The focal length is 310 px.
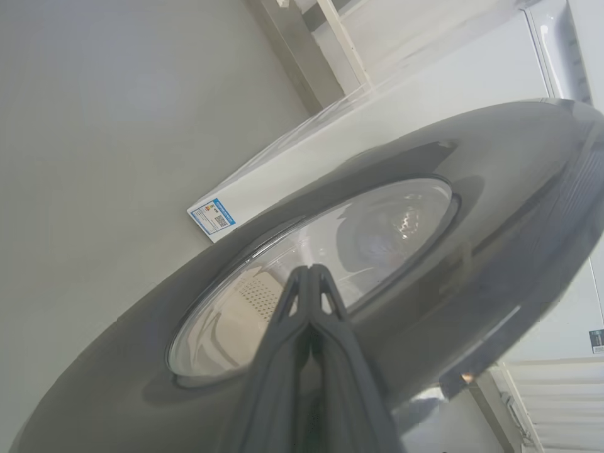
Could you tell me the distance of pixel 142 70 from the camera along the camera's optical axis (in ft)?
2.45

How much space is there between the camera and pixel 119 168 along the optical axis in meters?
0.64

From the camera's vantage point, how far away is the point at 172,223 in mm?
699

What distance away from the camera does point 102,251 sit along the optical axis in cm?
57.3

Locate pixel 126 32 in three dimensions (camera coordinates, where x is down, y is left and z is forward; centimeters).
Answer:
(-47.1, 42.6, 73.1)

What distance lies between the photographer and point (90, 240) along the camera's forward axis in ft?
1.85

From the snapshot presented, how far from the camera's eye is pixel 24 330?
459mm

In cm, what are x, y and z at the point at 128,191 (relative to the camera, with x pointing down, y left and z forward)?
(-7.1, 35.6, 63.8)

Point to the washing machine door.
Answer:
(482, 207)

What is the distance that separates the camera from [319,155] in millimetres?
470

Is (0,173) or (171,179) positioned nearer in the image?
(0,173)

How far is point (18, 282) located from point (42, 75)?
1.276 feet

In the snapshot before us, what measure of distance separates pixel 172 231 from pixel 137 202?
0.09 meters

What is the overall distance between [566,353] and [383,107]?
0.55 meters

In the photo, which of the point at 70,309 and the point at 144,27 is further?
the point at 144,27

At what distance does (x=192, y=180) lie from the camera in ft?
2.50

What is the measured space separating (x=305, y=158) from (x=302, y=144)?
0.96 inches

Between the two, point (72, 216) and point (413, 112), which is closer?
point (413, 112)
